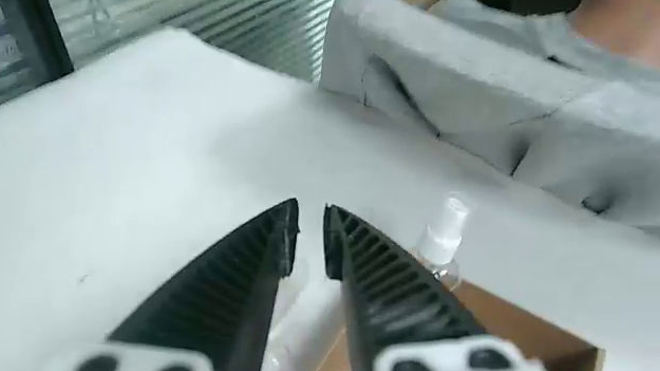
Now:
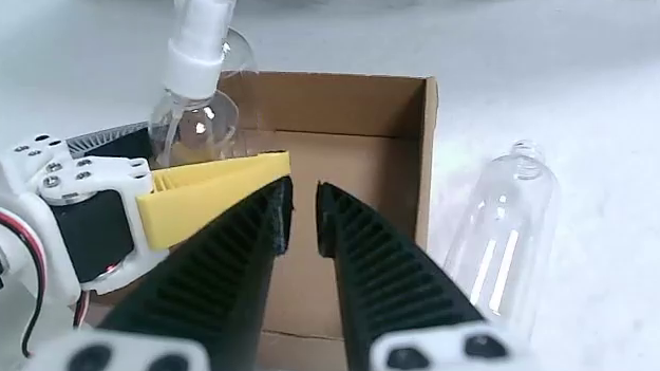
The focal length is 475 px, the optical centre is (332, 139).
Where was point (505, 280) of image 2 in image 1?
out of view
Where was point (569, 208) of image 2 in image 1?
out of view
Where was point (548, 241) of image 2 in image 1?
out of view
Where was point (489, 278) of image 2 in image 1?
out of view
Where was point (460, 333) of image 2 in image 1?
on the gripper
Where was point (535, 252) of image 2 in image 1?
out of view
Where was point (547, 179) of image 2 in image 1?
out of view
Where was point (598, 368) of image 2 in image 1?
out of view
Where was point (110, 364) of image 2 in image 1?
on the gripper
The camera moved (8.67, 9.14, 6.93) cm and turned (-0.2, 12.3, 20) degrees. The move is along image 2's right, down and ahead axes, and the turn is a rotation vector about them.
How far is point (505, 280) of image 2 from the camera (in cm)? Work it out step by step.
Same point in image 1: out of view, so can't triangulate
Depth ≈ 24.6 cm
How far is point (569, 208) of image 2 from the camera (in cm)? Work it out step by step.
Same point in image 1: out of view, so can't triangulate
Depth ≈ 28.2 cm
